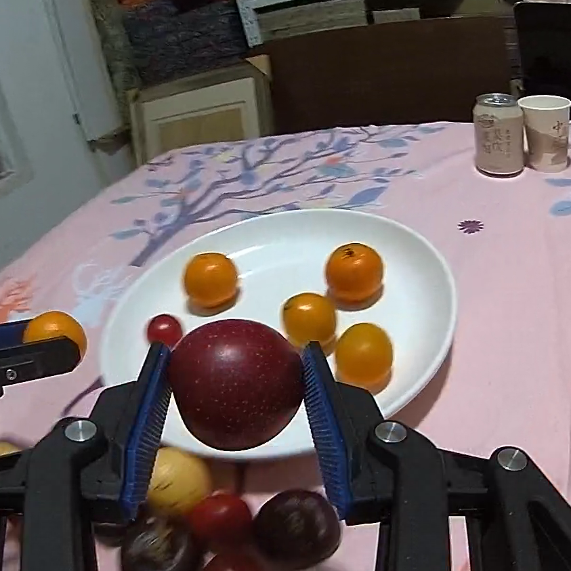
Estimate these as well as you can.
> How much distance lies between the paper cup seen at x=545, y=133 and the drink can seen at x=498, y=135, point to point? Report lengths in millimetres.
~66 millimetres
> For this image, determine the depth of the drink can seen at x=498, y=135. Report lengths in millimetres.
~404 millimetres
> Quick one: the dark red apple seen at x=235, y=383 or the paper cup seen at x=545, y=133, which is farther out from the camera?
The paper cup
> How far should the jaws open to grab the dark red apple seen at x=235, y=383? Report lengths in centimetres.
~3.7 centimetres
